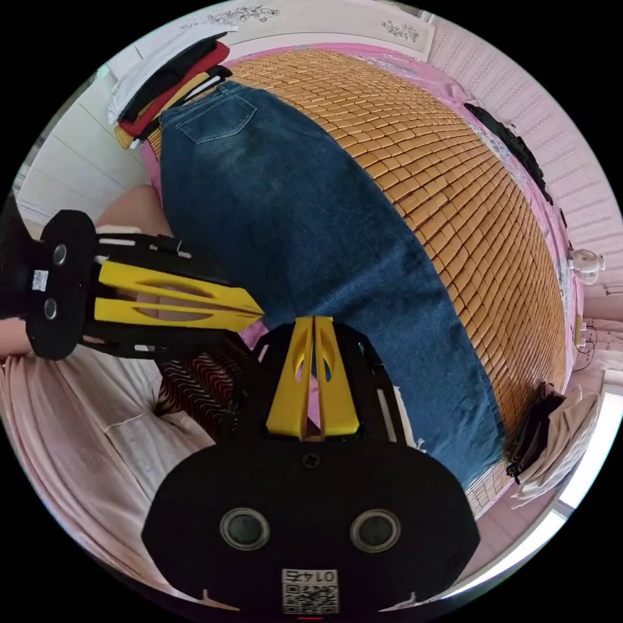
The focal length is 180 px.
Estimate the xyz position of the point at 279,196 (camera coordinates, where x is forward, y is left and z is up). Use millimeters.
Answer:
(198, 42, 152)

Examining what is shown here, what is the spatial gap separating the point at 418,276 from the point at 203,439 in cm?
40.6

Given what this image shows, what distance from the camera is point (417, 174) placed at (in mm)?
226

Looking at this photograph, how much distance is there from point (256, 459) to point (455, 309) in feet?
1.036

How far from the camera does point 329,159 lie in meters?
0.193

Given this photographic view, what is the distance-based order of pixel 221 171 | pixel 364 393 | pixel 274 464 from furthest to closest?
pixel 221 171
pixel 364 393
pixel 274 464

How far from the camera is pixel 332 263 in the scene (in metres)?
0.206

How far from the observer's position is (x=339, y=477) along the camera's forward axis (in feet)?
0.128

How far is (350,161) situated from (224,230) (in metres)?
0.196

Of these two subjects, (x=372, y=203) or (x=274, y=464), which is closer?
(x=274, y=464)

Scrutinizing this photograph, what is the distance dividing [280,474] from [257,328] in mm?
180

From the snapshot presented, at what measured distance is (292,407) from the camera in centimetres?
6.5

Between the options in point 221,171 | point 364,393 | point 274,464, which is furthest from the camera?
point 221,171

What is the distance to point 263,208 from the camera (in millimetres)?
199

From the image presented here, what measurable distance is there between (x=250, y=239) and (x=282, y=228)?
41mm

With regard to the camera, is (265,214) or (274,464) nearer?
(274,464)

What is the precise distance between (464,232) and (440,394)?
0.932 feet

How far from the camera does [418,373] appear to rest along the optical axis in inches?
8.83

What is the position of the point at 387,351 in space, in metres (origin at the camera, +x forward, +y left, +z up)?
(0.218, -0.096, -0.044)

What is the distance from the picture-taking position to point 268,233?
0.201 m

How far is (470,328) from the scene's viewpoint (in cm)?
23.8

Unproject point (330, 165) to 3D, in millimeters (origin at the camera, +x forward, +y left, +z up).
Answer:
(195, -25, 204)

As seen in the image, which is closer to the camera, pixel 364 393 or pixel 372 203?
pixel 364 393
